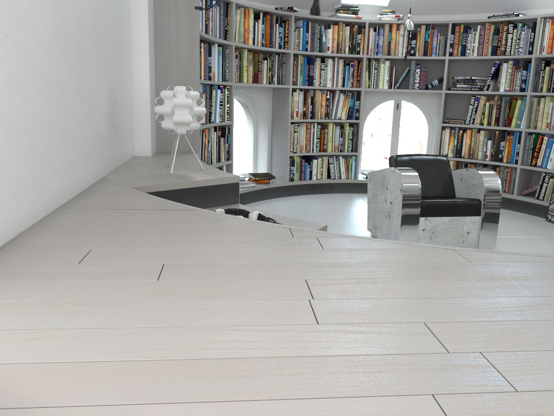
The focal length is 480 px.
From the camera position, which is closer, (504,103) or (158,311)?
(158,311)

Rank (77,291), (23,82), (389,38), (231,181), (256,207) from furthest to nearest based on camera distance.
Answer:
1. (389,38)
2. (256,207)
3. (231,181)
4. (23,82)
5. (77,291)

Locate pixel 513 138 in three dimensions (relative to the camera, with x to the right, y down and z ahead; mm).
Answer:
(2582, -603, 5243)

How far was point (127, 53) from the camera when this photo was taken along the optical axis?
11.1ft

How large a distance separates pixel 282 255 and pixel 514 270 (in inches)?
27.7

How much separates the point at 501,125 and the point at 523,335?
482 centimetres

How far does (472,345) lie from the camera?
1.00 meters

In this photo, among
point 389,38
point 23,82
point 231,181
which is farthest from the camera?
point 389,38

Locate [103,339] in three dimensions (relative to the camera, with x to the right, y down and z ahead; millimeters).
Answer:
(-352, 297, 975)

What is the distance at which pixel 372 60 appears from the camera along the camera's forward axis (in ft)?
18.8

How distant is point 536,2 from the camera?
5.13 m

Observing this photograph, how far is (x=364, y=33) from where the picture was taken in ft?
18.4

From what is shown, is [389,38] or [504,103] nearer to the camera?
[504,103]

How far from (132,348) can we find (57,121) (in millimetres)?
1377

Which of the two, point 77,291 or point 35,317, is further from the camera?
point 77,291

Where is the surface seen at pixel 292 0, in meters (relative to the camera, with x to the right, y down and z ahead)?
(0.18, -2.20, 5.47)

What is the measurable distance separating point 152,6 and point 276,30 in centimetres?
188

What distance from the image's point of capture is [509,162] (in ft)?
17.4

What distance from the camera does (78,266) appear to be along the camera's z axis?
137cm

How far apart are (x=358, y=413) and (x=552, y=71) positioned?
5.14m

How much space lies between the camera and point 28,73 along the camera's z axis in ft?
5.62

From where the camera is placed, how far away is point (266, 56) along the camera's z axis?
5284mm

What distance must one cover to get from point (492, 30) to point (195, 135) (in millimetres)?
3566
